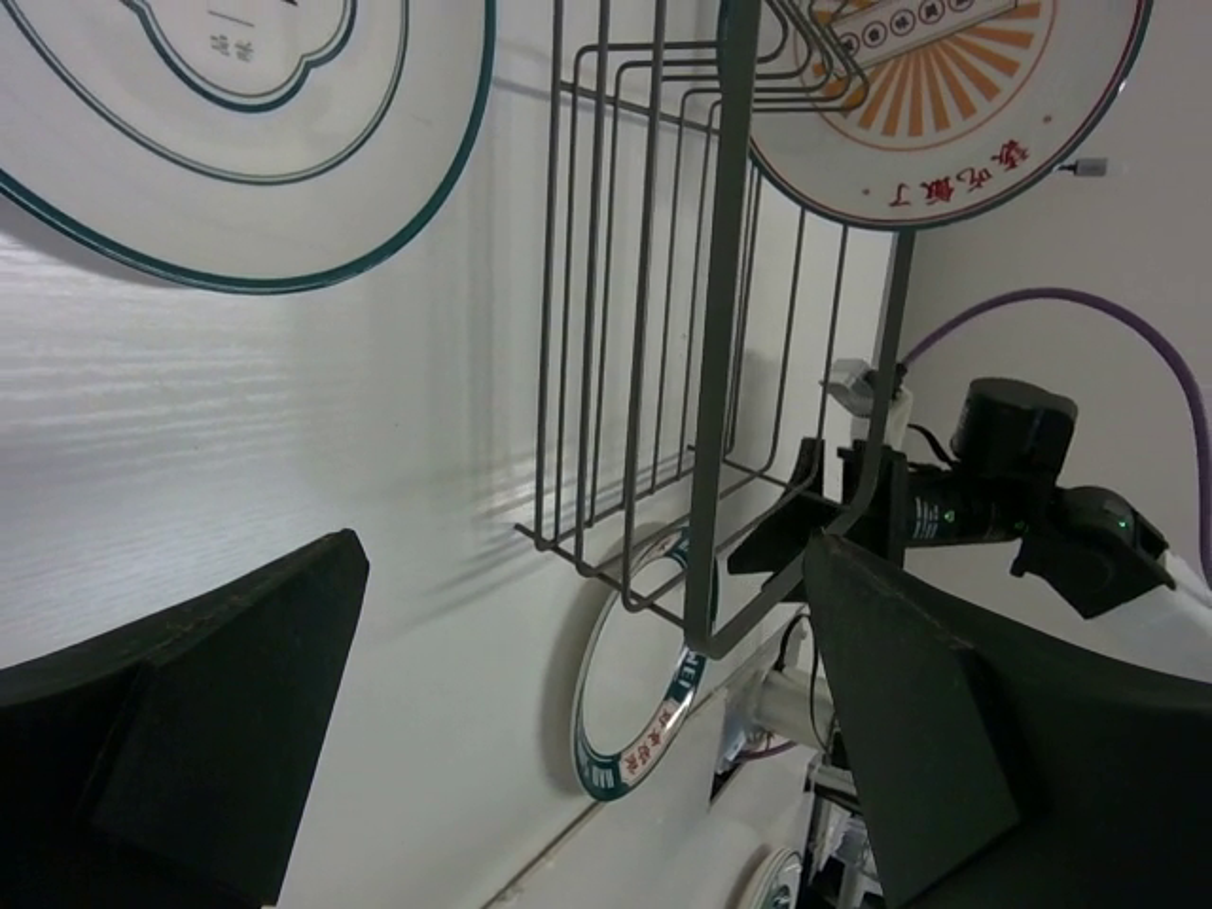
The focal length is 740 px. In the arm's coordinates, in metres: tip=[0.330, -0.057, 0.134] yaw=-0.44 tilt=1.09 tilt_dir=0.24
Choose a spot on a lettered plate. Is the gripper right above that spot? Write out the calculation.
Lettered plate: pixel (254, 146)
Going straight down, the gripper lands at: (221, 451)
Error right in the picture ≈ 0.016 m
Error up in the picture ≈ 0.085 m
Picture right, in the arm's axes = (cos(yaw), sin(yaw)) = (cos(-0.44), sin(-0.44)) = (0.905, -0.426)
Picture up, in the arm's axes = (-sin(yaw), cos(yaw)) = (0.426, 0.905)
Move = error right * picture right + error up * picture up = 0.016 * (0.905, -0.426) + 0.085 * (0.426, 0.905) = (0.051, 0.070) m
Target = tip + move = (0.330, -0.057) + (0.051, 0.070) = (0.381, 0.013) m
Distance to move = sqrt(0.051^2 + 0.070^2) = 0.087 m
Lined up (within 0.02 m)? 0.087 >= 0.02, so no
